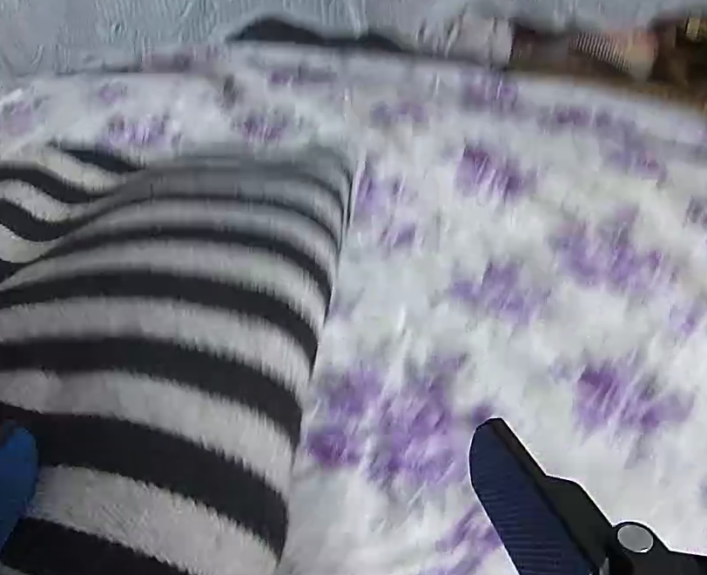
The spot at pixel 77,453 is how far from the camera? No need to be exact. 4 in
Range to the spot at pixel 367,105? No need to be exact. 14 in
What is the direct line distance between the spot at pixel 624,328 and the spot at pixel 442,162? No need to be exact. 6 in
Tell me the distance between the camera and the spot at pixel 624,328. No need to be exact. 9 in
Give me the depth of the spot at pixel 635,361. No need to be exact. 8 in
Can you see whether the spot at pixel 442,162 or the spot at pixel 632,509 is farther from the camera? The spot at pixel 442,162
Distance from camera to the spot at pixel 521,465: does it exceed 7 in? No
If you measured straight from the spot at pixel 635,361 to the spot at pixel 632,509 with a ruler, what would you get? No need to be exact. 3 in
